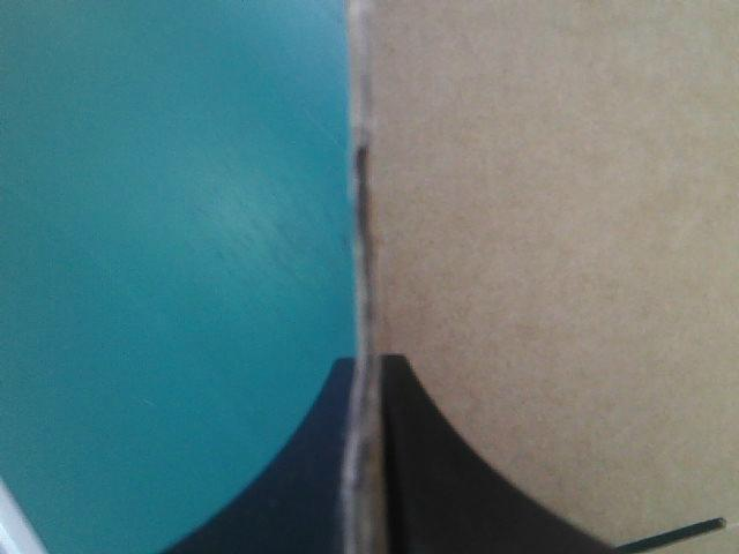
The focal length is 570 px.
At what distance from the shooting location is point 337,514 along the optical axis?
6.5 cm

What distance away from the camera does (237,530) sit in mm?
63

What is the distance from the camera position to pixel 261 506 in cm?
6.8

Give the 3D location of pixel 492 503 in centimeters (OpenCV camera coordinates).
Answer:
(1.5, 3.0, 6.7)

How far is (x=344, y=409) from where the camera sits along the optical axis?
9.3cm

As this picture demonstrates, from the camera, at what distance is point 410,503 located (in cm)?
6.8

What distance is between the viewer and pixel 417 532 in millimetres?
61

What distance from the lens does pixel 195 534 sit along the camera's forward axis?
6.2 cm

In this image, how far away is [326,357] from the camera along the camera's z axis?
0.923ft

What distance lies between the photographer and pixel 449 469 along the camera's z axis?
7.5 cm

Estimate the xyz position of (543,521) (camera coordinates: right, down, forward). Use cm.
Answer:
(1.9, 3.0, 6.3)

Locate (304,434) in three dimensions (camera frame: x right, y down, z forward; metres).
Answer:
(-0.009, 0.028, 0.086)
